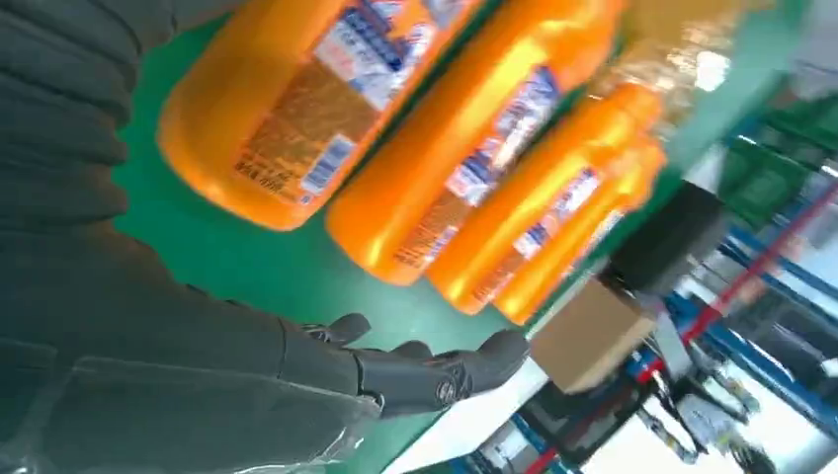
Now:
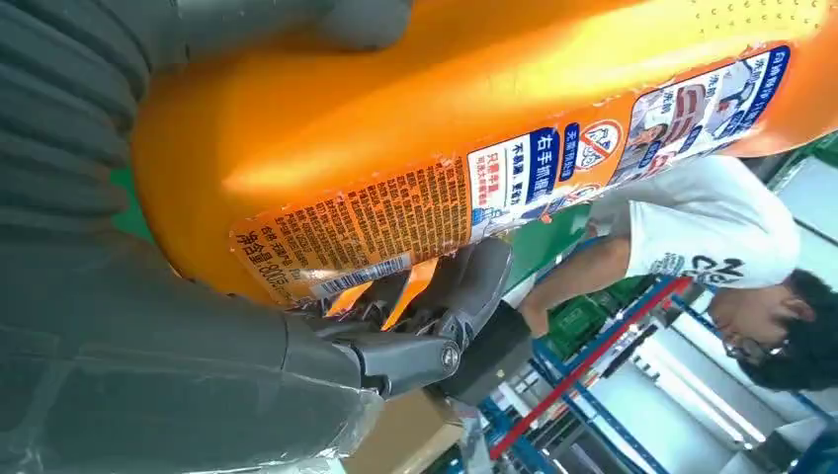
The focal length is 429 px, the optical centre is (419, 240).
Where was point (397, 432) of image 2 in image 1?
[586, 331]
